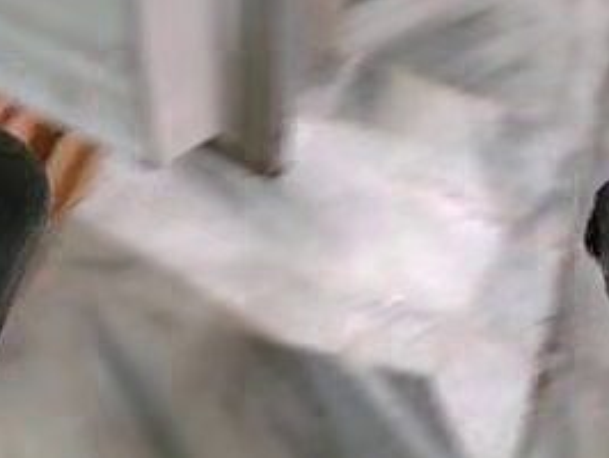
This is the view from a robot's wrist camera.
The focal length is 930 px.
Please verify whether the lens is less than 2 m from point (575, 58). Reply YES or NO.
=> YES
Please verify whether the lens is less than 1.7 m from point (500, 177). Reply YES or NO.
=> YES
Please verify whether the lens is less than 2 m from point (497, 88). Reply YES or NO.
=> YES
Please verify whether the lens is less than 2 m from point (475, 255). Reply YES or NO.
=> YES
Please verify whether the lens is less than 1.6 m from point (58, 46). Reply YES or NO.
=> YES
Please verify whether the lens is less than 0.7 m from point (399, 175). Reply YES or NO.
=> NO
